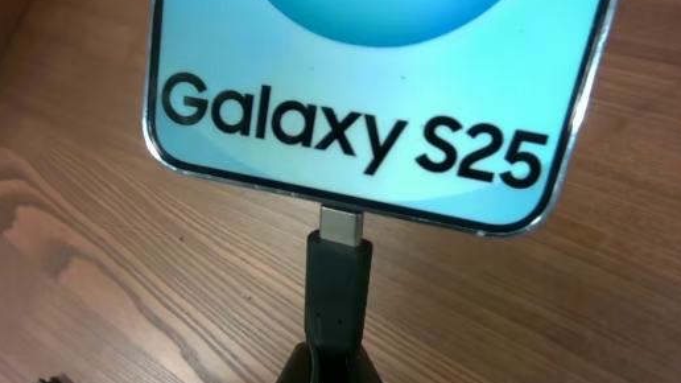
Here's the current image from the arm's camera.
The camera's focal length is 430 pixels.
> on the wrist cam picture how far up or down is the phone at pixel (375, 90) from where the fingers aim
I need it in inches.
The TCP, moving up or down in the tool frame to center on the phone at pixel (375, 90), needs to go 2.3 inches up.
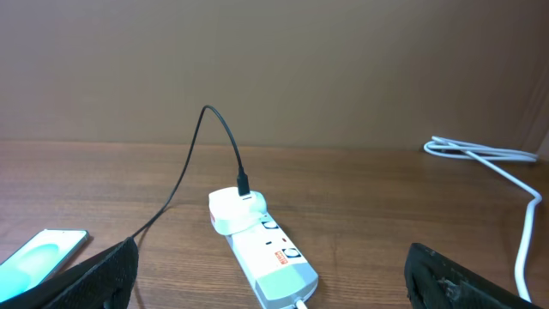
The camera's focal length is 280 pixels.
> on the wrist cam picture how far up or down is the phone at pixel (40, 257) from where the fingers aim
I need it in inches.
The TCP, moving up or down in the tool frame to center on the phone at pixel (40, 257), needs to go 7.0 inches down.
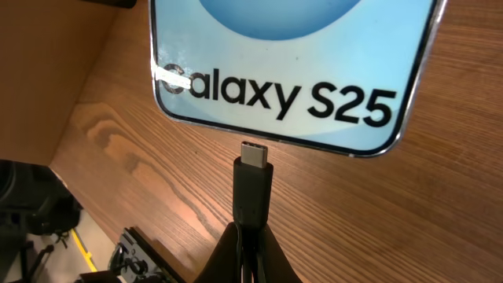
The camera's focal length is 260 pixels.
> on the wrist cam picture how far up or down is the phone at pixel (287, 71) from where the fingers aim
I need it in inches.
The TCP, moving up or down in the tool frame to center on the phone at pixel (287, 71), needs to go 2.3 inches up.
